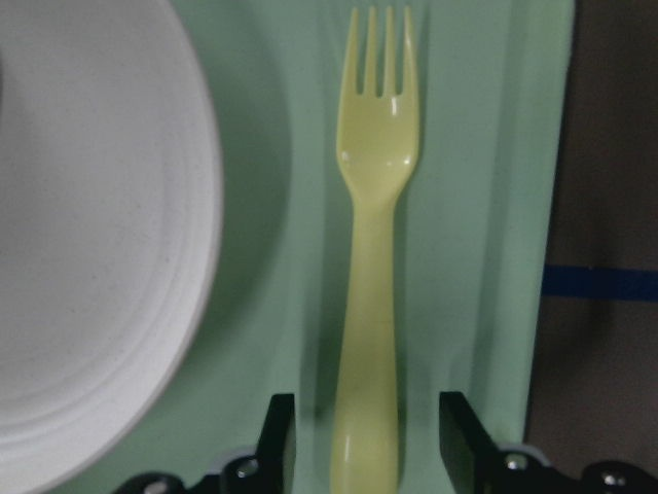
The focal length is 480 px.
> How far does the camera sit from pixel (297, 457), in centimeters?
16
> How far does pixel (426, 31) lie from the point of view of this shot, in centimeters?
15
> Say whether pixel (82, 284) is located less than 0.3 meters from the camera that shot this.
yes
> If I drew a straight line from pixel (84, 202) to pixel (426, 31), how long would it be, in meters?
0.12
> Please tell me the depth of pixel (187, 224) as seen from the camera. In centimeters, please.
15
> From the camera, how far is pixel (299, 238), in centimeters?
16
